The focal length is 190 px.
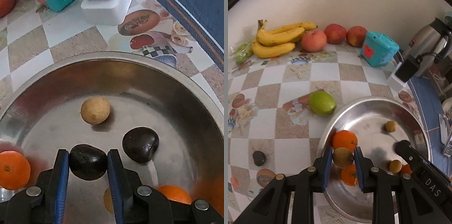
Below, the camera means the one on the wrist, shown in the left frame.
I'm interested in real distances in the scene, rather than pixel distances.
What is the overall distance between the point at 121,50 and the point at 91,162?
0.13m

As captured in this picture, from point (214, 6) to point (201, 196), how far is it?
0.689 feet

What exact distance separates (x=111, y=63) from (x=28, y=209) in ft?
0.43

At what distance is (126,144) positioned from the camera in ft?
0.49

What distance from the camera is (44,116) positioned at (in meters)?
0.19

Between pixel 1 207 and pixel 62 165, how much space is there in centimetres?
4.0

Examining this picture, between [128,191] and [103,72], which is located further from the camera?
[103,72]

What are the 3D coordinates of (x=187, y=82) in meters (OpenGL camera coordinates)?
(0.057, 0.021, -0.135)

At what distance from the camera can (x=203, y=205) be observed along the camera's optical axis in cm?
6.9

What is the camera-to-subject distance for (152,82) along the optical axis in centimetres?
15.5

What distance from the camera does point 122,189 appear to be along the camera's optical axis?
0.08 m

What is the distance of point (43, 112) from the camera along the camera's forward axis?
19.0 centimetres

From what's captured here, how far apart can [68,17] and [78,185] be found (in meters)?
0.22

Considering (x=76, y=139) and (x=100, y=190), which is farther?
(x=76, y=139)

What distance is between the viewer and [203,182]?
0.435 feet

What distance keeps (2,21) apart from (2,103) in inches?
7.58

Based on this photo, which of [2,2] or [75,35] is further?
[2,2]

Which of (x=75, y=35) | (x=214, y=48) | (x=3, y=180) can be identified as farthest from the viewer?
(x=75, y=35)

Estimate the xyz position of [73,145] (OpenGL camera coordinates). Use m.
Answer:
(-0.036, -0.032, -0.178)

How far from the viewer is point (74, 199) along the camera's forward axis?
16.1 centimetres

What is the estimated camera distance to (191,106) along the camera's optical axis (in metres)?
0.14

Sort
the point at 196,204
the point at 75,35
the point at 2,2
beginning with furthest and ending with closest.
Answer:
the point at 2,2
the point at 75,35
the point at 196,204

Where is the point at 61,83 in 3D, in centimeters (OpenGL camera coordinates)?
(-4.8, 2.8, -18.0)
